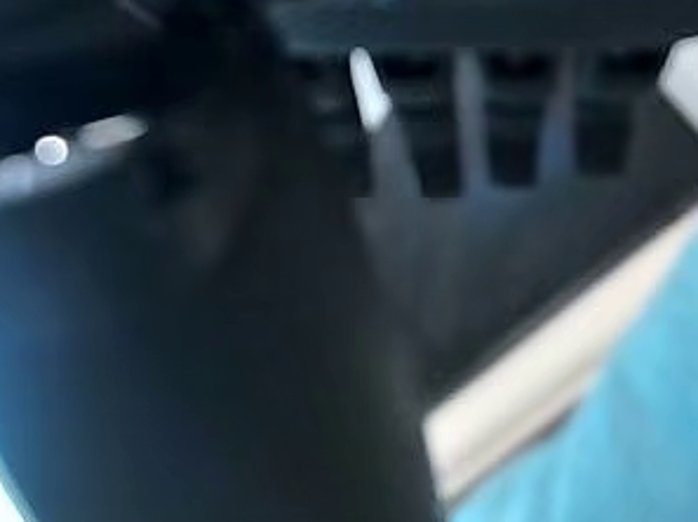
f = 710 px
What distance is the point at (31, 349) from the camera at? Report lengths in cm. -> Somewhere near 6.0 centimetres.
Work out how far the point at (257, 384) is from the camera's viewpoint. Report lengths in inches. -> The camera is 2.5 inches from the point at (257, 384).
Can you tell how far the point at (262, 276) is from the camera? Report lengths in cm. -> Somewhere near 6.1 centimetres.
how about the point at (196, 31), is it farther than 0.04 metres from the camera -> yes
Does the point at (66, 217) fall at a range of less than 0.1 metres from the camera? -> yes
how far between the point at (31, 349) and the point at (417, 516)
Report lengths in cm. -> approx 4.1 centimetres
